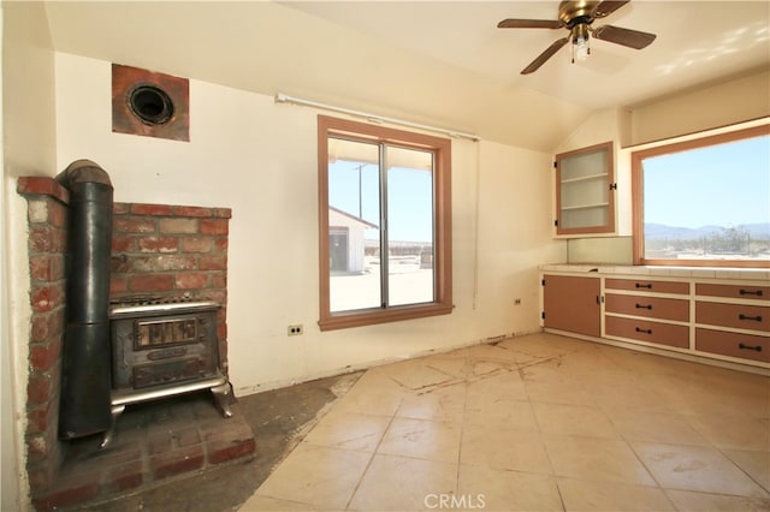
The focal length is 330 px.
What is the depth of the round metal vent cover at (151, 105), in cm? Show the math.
Edges: (129, 105), (173, 105)
Physical span ~ 28.0 cm
Apparent span = 173 - 129 = 44 px
Depth = focal length * physical span / apparent span = 330 * 28.0 / 44 = 210.0 cm
